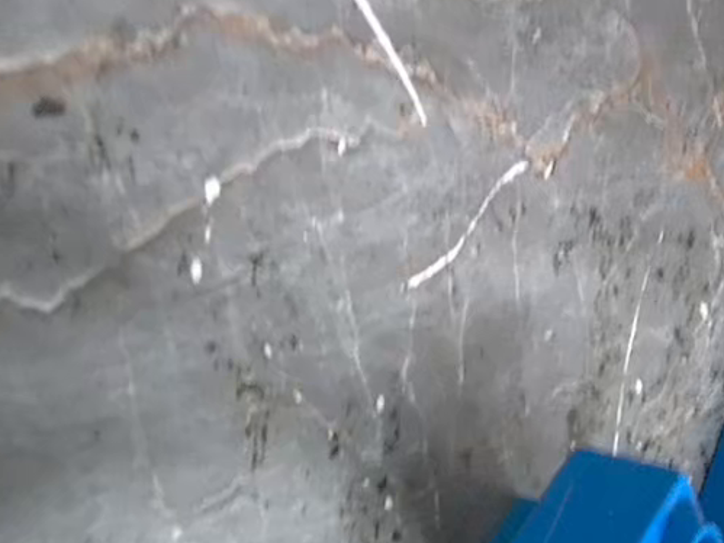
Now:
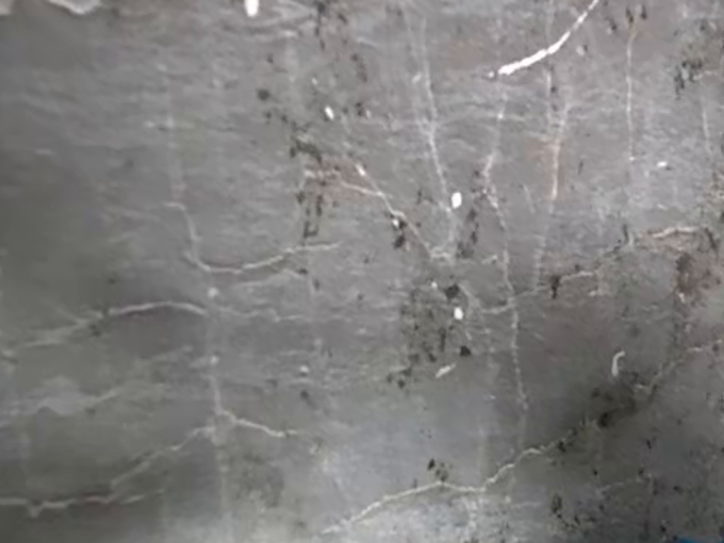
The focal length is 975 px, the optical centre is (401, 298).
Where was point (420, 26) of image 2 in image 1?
[339, 260]
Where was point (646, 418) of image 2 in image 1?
out of view
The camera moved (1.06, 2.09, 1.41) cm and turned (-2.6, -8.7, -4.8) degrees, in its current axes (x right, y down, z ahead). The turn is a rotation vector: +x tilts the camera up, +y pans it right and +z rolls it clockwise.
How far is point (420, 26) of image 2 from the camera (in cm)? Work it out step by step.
Match in image 1: (339, 260)
Lens distortion: small, but non-square pixels can throw off triangulation
Depth by eye ≈ 12.3 cm
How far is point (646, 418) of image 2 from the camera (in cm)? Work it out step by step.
Match in image 1: out of view, so can't triangulate
Depth by eye ≈ 15.8 cm
